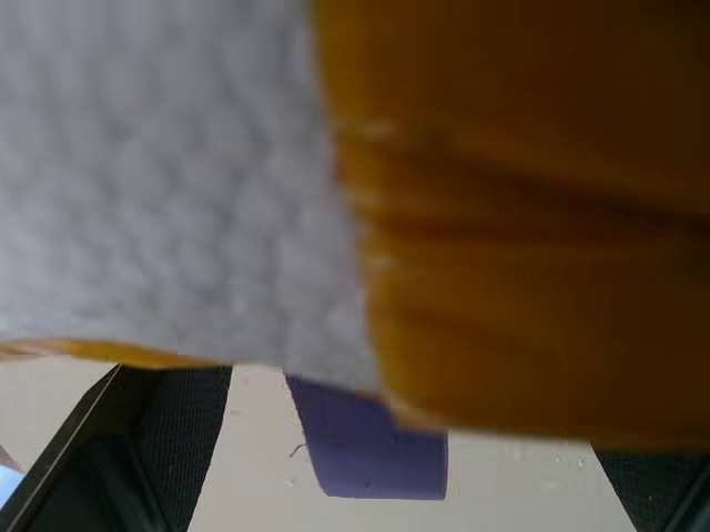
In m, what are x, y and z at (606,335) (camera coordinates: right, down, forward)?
(0.023, 0.006, 0.039)

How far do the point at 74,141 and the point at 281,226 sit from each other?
2.2 centimetres

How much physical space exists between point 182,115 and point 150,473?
0.049 meters

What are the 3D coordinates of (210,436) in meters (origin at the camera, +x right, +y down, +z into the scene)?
(-0.026, 0.030, 0.079)

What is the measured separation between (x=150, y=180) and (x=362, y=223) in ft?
0.075

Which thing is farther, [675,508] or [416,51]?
[675,508]

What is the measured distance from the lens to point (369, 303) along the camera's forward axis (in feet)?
0.157

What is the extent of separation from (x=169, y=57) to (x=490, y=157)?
3.1cm

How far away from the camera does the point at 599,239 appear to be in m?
0.038

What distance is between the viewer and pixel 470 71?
34 mm

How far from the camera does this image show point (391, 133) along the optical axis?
0.039 m

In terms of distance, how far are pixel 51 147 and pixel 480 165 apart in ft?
0.138

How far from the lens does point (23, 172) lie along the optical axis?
4.4cm

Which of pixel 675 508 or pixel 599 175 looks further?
pixel 675 508

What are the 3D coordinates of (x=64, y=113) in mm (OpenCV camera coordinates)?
(-29, -15, 43)

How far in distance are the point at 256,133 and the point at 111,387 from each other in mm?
45

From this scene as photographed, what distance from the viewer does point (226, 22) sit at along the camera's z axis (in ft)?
0.131

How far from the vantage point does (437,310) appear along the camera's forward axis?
0.146ft

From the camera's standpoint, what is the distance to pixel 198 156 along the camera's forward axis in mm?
45

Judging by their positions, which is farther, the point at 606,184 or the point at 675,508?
the point at 675,508

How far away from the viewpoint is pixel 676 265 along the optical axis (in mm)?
36
